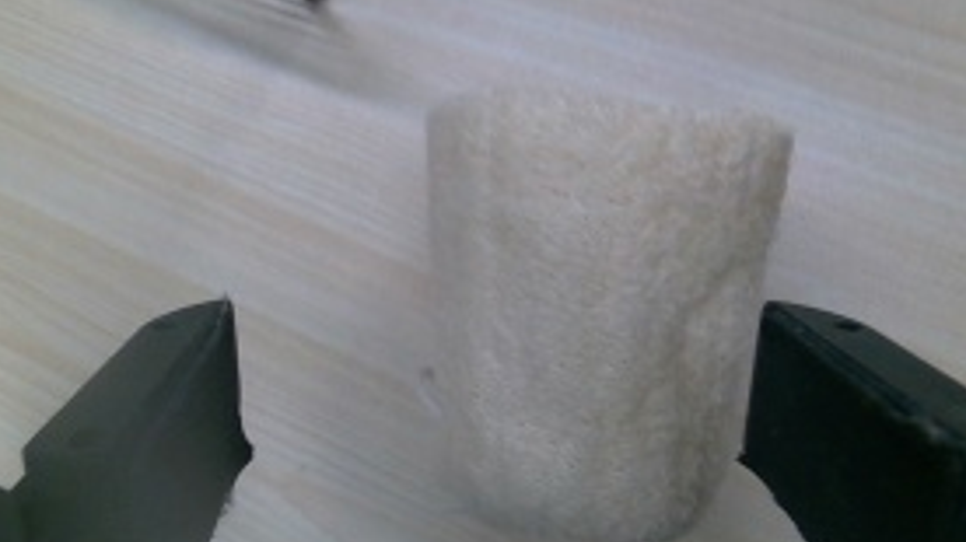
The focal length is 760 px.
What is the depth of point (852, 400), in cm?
8.0
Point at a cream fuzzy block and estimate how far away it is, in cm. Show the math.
Pixel: (607, 309)
Opposite edges: (551, 531), (615, 98)
Span in pixels = √((615 - 551)² + (531 - 98)²) = 438 px
Physical span ≈ 7.3 cm
Distance = focal length × physical span / span in pixels = 760 × 7.3 / 438 = 12.7 cm
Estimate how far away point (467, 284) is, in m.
0.131
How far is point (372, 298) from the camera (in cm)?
19.6
